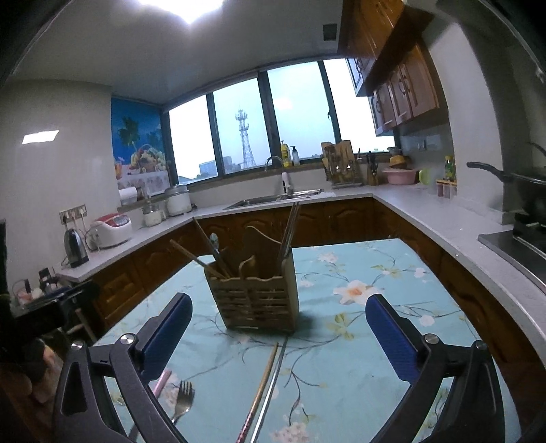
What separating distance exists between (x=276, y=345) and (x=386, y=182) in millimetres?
2036

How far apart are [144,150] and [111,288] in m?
1.847

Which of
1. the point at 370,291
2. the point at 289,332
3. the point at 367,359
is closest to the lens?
the point at 367,359

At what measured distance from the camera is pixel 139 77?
133.5 cm

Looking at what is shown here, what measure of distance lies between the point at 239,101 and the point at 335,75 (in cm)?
128.8

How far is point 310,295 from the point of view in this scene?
0.433 metres

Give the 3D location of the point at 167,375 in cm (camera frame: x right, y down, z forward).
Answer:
(-18.6, 24.2, 25.9)

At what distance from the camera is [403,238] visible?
0.810m

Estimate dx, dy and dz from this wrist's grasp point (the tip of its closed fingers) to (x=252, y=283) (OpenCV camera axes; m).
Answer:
(-0.040, 0.043, 0.195)

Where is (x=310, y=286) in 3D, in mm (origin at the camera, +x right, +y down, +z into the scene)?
(77, 121, 466)

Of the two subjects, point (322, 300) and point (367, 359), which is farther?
point (322, 300)

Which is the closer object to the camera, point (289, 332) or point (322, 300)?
point (289, 332)

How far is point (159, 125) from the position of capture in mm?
2261

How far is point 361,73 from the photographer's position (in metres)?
1.460

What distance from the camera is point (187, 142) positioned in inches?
98.96

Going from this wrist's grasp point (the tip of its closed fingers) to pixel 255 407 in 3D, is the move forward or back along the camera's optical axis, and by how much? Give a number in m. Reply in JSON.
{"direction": "forward", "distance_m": 0.070}

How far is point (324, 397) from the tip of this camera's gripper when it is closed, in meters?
0.194

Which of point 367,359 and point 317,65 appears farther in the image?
point 317,65

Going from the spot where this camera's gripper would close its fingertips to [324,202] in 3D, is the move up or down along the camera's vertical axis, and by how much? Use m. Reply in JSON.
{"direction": "up", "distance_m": 0.270}

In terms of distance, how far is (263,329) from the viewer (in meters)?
0.354

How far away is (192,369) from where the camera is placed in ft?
0.905

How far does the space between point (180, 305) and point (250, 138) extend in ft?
8.760

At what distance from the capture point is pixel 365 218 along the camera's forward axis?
149.1cm

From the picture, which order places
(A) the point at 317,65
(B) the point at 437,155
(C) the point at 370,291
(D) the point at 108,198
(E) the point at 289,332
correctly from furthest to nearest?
(A) the point at 317,65 → (D) the point at 108,198 → (B) the point at 437,155 → (C) the point at 370,291 → (E) the point at 289,332

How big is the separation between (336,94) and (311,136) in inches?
26.65

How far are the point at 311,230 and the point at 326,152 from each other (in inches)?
35.52

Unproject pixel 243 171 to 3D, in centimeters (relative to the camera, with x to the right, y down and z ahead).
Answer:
(-39.7, -72.5, 238.6)
